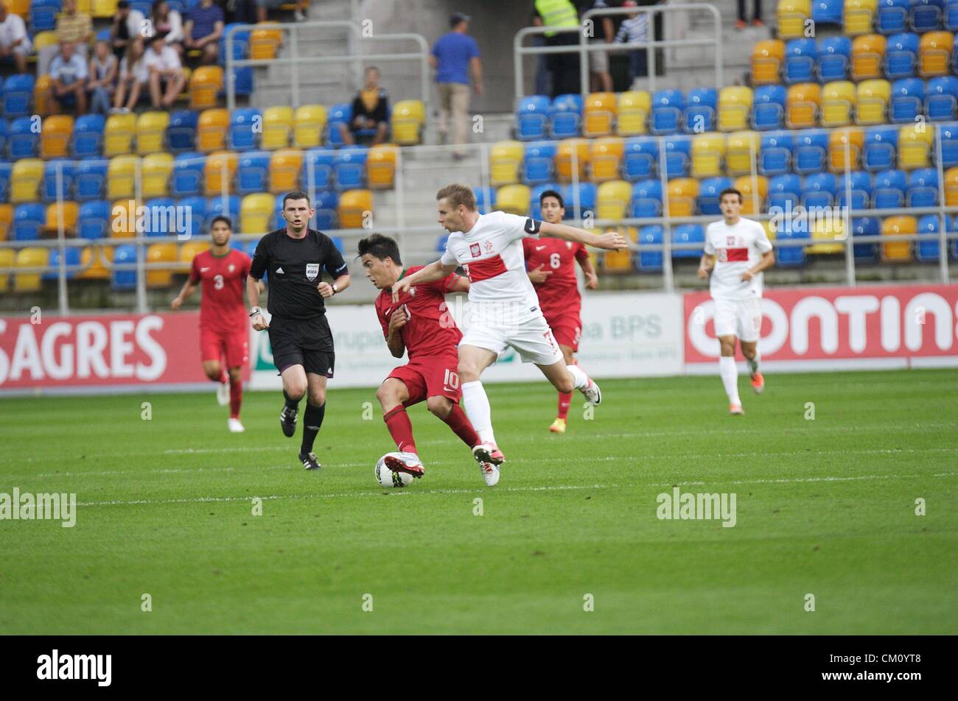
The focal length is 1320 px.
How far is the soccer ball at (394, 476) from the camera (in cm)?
951.6
